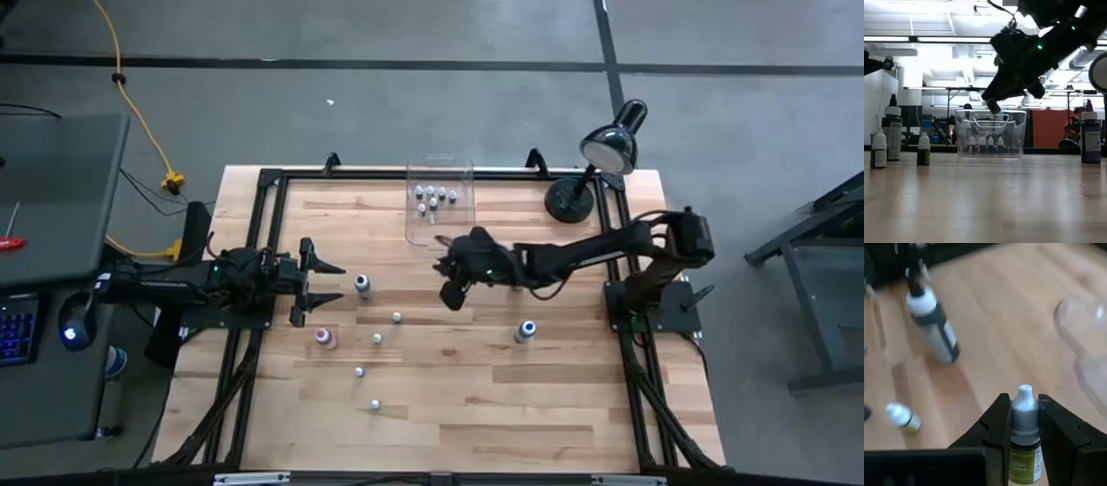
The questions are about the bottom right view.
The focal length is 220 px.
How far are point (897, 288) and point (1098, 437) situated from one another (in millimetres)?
444

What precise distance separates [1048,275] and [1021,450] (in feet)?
1.15

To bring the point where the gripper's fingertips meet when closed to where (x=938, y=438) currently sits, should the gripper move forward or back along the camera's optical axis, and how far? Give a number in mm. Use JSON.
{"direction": "forward", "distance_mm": 125}

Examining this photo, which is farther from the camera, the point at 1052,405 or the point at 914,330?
the point at 914,330

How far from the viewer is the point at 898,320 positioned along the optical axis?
14.34 inches

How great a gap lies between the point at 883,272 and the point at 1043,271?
0.29 m

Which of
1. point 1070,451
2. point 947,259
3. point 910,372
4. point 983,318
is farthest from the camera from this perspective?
point 947,259

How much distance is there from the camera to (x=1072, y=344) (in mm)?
274

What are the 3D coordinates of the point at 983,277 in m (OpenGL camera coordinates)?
(-0.002, 0.160, -0.401)

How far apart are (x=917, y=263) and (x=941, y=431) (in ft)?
1.08

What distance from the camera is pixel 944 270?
437 mm

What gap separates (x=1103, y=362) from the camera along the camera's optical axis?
24.9 cm

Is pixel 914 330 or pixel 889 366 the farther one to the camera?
pixel 914 330

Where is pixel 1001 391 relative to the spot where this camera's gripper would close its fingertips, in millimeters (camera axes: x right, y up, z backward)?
(-1, -12, -144)

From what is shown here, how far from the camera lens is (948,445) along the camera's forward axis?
0.23 metres

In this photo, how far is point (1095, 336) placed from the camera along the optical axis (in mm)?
274

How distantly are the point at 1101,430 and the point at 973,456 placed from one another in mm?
211

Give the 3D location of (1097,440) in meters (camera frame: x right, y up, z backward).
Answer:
(0.032, -0.022, -0.059)

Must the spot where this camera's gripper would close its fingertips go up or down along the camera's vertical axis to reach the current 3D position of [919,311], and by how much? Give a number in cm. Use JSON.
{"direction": "up", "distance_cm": 7.2}

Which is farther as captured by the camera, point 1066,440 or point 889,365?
point 889,365

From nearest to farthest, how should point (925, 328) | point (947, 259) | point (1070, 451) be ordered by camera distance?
1. point (1070, 451)
2. point (925, 328)
3. point (947, 259)

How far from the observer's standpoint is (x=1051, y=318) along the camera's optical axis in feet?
1.01

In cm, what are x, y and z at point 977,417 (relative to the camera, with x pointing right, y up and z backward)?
(-0.9, -5.7, -23.8)

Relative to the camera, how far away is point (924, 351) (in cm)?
31.3

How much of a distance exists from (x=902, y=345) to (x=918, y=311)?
118 millimetres

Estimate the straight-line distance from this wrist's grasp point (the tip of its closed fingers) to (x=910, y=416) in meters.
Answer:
0.15

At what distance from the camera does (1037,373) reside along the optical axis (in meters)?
0.26
